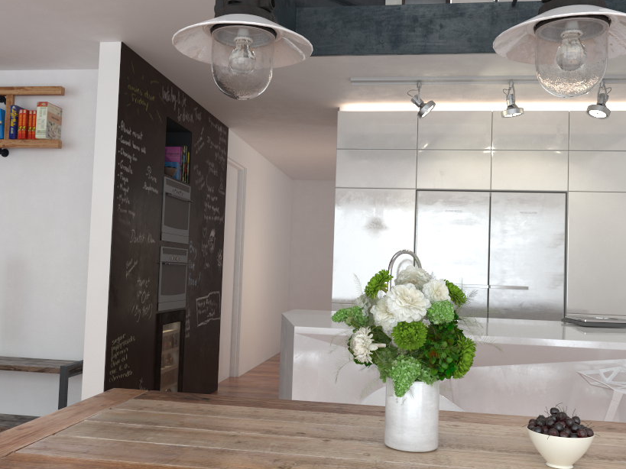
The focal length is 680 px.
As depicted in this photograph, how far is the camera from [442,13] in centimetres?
413

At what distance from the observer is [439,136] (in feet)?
17.4

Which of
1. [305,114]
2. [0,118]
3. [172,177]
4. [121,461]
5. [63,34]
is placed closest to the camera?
[121,461]

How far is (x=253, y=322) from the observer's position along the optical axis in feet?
25.7

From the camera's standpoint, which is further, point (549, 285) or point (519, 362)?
point (549, 285)

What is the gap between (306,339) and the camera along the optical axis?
3.44 metres

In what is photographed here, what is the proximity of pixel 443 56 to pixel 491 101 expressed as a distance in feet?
3.90

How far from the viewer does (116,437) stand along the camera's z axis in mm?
1641

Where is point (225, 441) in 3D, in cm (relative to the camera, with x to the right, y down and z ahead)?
(-21, 50, 164)

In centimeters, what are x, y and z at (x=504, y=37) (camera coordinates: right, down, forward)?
(47, -49, 170)

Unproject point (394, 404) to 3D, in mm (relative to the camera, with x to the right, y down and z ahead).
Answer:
(196, 409, 1634)

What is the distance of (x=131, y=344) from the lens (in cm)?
436

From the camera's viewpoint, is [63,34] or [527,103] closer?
[63,34]

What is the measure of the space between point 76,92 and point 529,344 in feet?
11.2

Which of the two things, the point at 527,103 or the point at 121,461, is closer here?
the point at 121,461

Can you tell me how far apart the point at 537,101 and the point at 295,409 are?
3.93 m

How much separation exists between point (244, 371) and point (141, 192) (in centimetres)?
352

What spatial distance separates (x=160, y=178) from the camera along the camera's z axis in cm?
480

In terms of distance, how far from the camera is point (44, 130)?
4.51m

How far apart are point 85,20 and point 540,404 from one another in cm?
315

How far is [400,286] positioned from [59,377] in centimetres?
366

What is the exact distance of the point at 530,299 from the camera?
5148 millimetres

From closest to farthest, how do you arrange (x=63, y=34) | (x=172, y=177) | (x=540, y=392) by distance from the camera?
(x=540, y=392) < (x=63, y=34) < (x=172, y=177)
